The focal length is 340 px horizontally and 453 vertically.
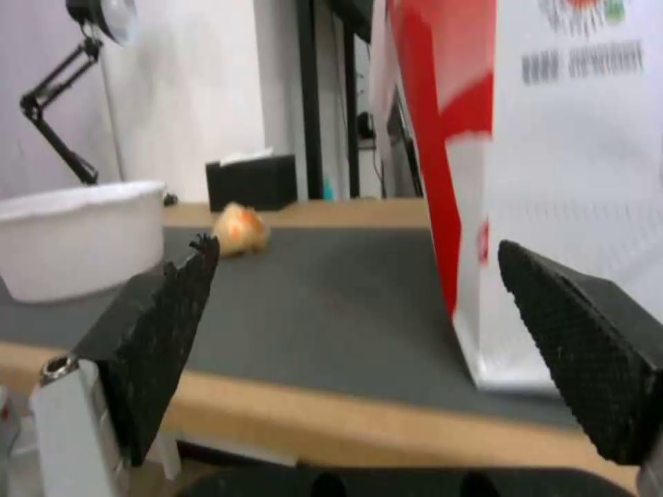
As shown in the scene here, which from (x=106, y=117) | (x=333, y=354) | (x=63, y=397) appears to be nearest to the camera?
(x=63, y=397)

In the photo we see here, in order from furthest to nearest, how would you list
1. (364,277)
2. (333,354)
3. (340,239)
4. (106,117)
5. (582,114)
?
1. (106,117)
2. (340,239)
3. (364,277)
4. (333,354)
5. (582,114)

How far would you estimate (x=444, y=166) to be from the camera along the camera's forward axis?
10.05 inches

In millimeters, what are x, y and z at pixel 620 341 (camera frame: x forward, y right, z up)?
(75, 64, -16)

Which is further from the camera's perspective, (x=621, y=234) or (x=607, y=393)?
(x=621, y=234)

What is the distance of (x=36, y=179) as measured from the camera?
3.795ft

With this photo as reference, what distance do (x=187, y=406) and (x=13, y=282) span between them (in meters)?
0.341

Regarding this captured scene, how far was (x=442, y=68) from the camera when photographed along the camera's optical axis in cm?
24.3

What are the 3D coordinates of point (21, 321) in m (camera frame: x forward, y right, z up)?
(0.413, -0.389, -0.068)

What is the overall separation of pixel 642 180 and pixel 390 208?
55.6 centimetres

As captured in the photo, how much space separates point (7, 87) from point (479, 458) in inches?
61.43

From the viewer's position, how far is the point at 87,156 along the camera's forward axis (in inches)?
42.50

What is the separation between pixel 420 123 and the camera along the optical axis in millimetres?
270

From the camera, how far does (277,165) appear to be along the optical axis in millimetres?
816

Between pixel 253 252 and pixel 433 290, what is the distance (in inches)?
11.73

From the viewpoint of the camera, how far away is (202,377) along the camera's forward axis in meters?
0.292

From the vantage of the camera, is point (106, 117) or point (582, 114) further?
point (106, 117)

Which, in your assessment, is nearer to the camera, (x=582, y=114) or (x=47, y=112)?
(x=582, y=114)

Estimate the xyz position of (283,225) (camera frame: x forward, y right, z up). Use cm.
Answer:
(70.1, -10.6, 3.6)

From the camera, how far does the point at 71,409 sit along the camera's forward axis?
61mm

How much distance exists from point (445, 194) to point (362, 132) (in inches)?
78.68

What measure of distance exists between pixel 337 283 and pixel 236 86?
68.3cm

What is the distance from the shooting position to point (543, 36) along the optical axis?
0.679 feet
